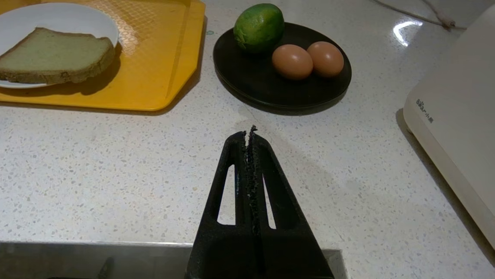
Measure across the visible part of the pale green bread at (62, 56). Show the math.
Physical size ≈ 14.3 cm
Edges: (2, 54), (113, 58)
Apparent size = √((113 - 2)² + (58 - 54)²) = 111 px
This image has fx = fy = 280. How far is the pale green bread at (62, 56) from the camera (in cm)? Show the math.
Depth = focal length · physical size / apparent size = 280 · 14.3 / 111 = 36.1 cm
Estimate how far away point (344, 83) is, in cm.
38.6
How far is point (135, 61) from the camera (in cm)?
41.0
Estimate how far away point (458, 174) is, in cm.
29.2
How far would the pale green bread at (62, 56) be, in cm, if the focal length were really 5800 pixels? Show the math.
Depth = focal length · physical size / apparent size = 5800 · 14.3 / 111 = 747.2 cm
